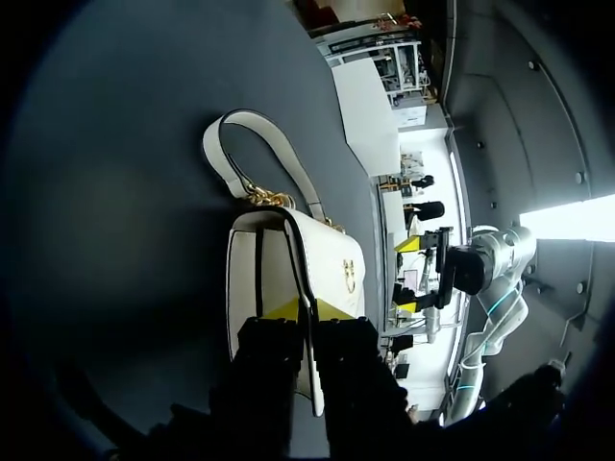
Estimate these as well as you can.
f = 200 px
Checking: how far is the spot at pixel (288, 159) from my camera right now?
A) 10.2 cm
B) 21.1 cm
B) 21.1 cm
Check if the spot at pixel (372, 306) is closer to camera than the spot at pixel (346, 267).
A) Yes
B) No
B) No
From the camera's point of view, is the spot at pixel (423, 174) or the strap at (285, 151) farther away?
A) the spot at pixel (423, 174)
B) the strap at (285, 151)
A) the spot at pixel (423, 174)
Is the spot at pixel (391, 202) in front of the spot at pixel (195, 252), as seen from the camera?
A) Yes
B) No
B) No
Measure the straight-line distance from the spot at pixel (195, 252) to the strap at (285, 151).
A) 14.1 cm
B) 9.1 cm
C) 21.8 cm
A) 14.1 cm
